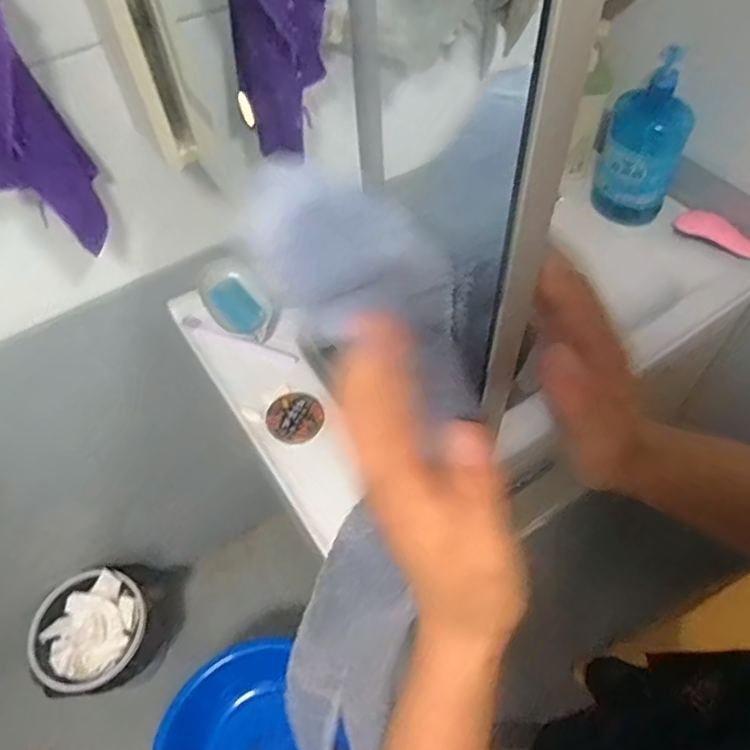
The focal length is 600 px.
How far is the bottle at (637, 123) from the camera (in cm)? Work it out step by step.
Edge pixels: (678, 45), (611, 220)
Actual span ≈ 28.3 cm
Apparent span = √((678 − 611)² + (220 − 45)²) = 187 px
Depth = focal length × actual span ÷ apparent span = 600 × 28.3 ÷ 187 = 90.8 cm
